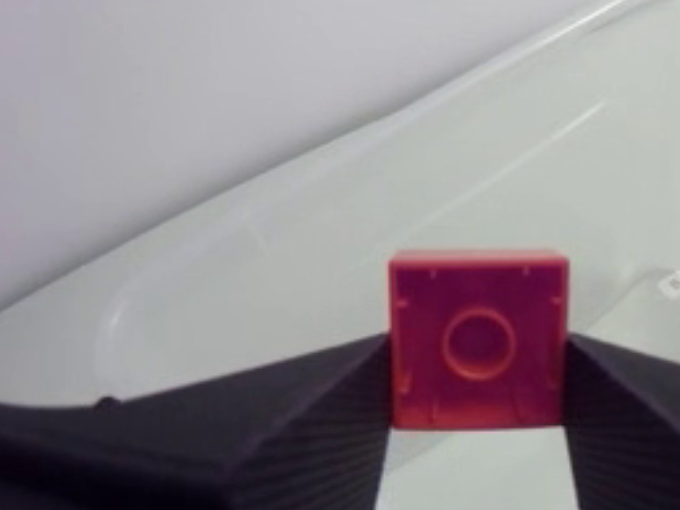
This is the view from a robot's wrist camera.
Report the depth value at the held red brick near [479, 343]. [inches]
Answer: 3.9 inches.
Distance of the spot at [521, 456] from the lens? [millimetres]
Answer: 287 millimetres.
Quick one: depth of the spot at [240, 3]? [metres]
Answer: 0.408 metres.
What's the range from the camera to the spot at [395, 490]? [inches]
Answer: 11.9 inches.
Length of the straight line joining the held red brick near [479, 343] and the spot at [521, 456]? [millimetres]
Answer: 220 millimetres.
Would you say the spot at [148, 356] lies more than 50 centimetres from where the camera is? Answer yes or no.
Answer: No.
